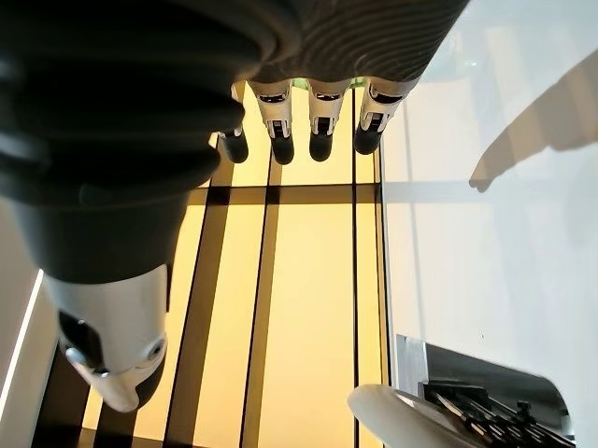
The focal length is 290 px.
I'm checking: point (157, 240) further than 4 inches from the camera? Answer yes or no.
No.
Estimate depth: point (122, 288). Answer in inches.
2.6 inches.
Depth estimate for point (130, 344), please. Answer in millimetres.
76 millimetres.
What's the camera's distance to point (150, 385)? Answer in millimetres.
87 millimetres.
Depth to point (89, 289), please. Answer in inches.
2.5 inches.
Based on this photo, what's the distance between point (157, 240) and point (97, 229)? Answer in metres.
0.011 metres.
